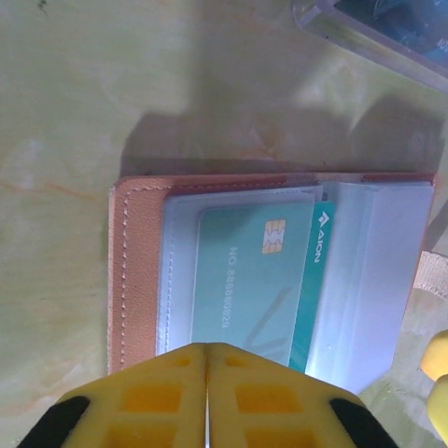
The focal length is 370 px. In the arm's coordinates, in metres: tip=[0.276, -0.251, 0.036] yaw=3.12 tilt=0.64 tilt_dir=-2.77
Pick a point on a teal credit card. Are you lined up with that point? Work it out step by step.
Teal credit card: at (252, 247)
Going straight down, the gripper lands at: (181, 315)
Error right in the picture ≈ 0.025 m
Error up in the picture ≈ 0.017 m
Picture right, in the arm's axes = (cos(yaw), sin(yaw)) = (cos(3.12), sin(3.12)) = (-1.000, 0.022)
Picture up, in the arm's axes = (-sin(yaw), cos(yaw)) = (-0.022, -1.000)
Move = error right × picture right + error up × picture up = 0.025 × (-1.000, 0.022) + 0.017 × (-0.022, -1.000) = (-0.025, -0.016) m
New position = tip + move = (0.276, -0.251) + (-0.025, -0.016) = (0.251, -0.267) m
Length of the move = √((-0.025)² + (-0.016)²) = 0.030 m
Lined up (within 0.02 m)? 0.030 ≥ 0.02, so no
